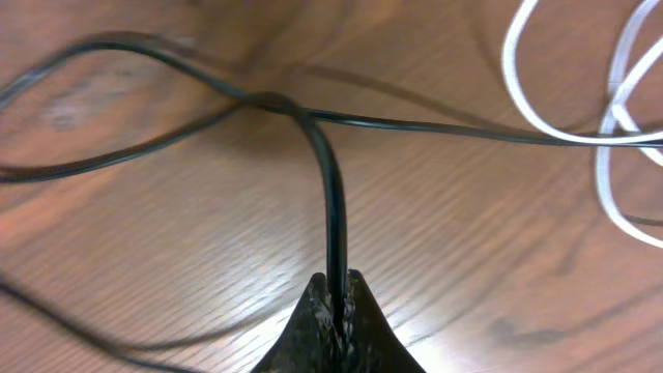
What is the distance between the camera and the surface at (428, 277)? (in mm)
191
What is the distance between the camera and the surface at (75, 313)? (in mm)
175
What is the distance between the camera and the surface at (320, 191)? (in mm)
181
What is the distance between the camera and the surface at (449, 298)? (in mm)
194
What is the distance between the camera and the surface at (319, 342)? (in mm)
61
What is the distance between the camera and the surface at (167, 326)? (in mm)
179
